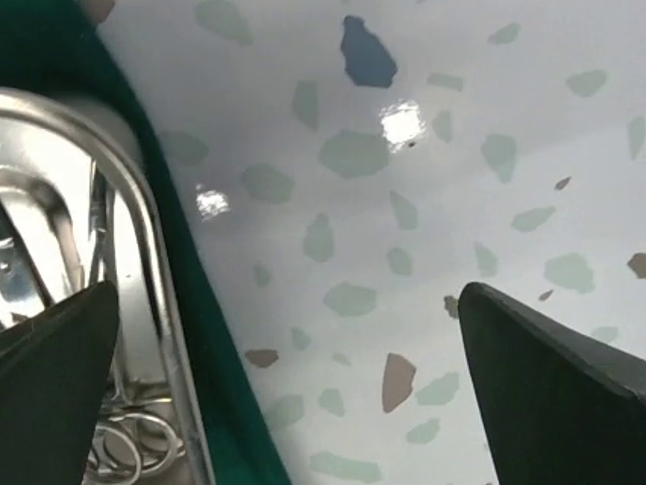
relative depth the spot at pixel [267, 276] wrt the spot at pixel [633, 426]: 111 millimeters
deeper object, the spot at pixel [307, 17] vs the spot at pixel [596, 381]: The spot at pixel [307, 17]
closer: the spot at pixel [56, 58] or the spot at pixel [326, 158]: The spot at pixel [56, 58]
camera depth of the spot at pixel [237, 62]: 154 millimeters
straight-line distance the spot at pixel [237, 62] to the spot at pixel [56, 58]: 45 millimeters
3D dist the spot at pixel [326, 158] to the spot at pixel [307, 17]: 40 millimeters
